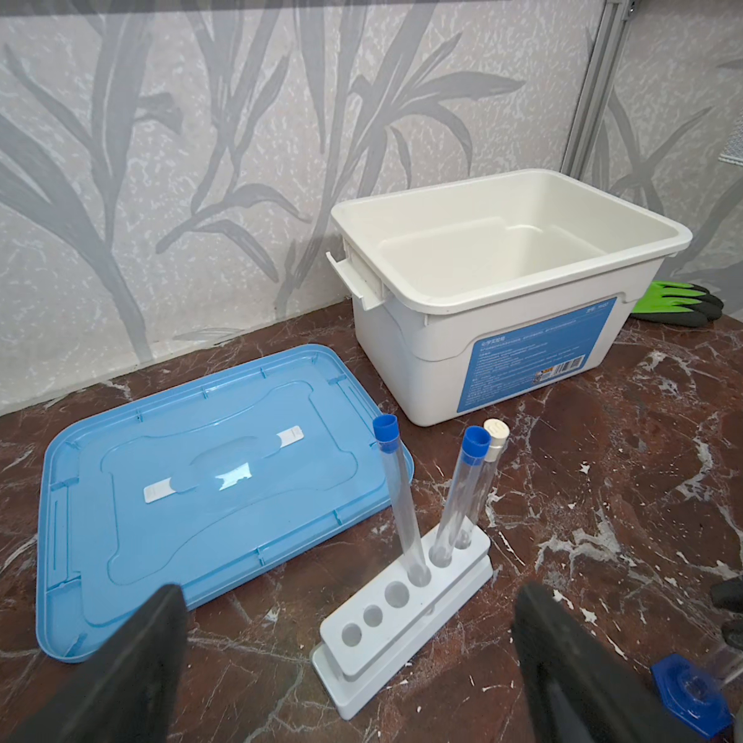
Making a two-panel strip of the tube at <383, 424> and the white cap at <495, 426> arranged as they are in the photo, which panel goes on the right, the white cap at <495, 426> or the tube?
the white cap

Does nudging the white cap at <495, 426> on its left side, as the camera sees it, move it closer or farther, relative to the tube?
farther

